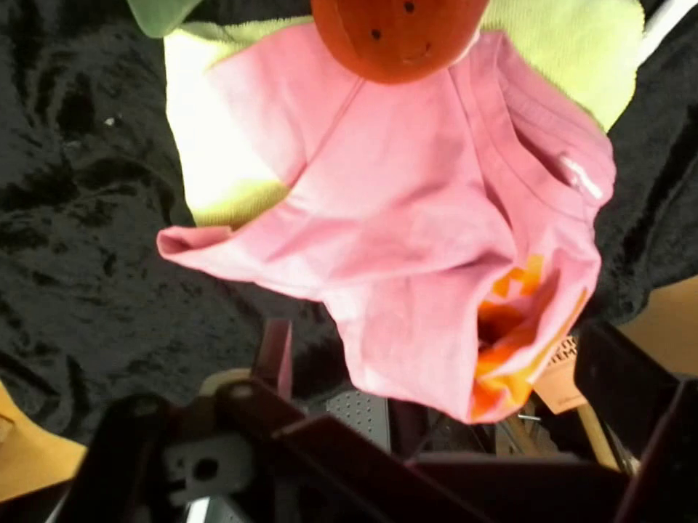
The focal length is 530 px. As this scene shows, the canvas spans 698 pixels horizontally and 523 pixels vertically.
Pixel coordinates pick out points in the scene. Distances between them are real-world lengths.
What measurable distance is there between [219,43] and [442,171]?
0.12m

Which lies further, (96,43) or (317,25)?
(96,43)

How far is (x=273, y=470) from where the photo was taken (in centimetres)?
9.6

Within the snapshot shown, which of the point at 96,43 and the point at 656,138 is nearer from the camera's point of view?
the point at 96,43

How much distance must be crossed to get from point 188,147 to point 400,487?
0.755 ft

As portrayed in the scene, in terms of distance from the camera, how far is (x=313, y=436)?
0.09m

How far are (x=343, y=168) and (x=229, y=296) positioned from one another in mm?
171

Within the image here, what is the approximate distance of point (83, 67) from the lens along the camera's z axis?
11.18 inches

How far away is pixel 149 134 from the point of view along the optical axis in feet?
1.02

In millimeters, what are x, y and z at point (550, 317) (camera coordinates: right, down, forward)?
(107, 30, 286)

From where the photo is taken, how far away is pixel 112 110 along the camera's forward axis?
0.30 m

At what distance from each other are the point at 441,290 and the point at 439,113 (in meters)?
0.09

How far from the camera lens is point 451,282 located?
10.88 inches

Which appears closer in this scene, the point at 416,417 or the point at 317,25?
the point at 317,25

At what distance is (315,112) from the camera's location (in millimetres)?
258

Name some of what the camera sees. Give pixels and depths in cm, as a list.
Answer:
- garment (406,240): 27.3 cm

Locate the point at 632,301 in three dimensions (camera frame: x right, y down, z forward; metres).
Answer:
(0.201, 0.029, 0.384)

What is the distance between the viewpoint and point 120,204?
34.3 centimetres
